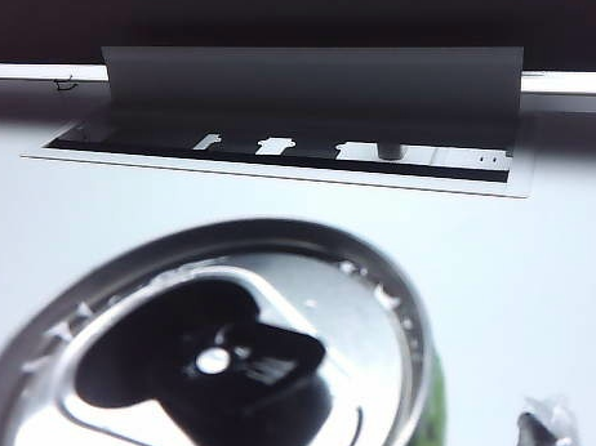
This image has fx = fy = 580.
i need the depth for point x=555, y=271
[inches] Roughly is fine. Approximately 11 inches.
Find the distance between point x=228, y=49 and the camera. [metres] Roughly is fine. The depth is 0.48 metres.
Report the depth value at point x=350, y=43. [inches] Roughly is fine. I'd say 18 inches.
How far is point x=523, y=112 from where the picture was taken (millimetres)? Looks like 426 millimetres.
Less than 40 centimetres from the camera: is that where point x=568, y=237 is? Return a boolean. True
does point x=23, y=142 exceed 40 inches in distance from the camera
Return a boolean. False
